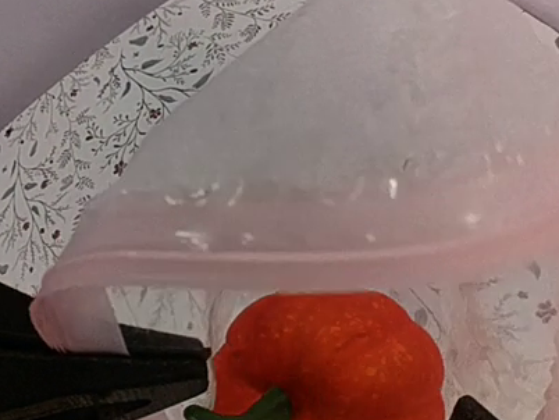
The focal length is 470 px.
<question>How far does the camera sit from the surface at column 17, row 333?
Options: 11.9 cm | 8.5 cm | 23.5 cm | 16.7 cm</question>
<answer>8.5 cm</answer>
<question>The surface at column 359, row 359 vs the surface at column 82, row 296: is the first one nearer the camera?
Options: No | Yes</question>
<answer>No</answer>
<question>Please report the distance between the lens and the surface at column 460, row 373.
Options: 31.4 cm | 18.0 cm | 10.3 cm | 5.9 cm</question>
<answer>31.4 cm</answer>
<question>How far is the surface at column 498, row 334 from where the picture was taken?
Options: 31.8 cm | 91.5 cm | 53.9 cm | 155.2 cm</question>
<answer>31.8 cm</answer>
<question>Determine whether the surface at column 160, row 3 is positioned at a distance of less than 95 cm from the camera.
Options: No | Yes</question>
<answer>Yes</answer>
<question>the depth at the surface at column 155, row 377?
Options: 6.8 cm | 9.7 cm</question>
<answer>9.7 cm</answer>
<question>Could you tell me how far apart the surface at column 17, row 333 and the surface at column 460, row 373 really are?
Options: 66.8 cm | 30.9 cm | 14.3 cm</question>
<answer>30.9 cm</answer>
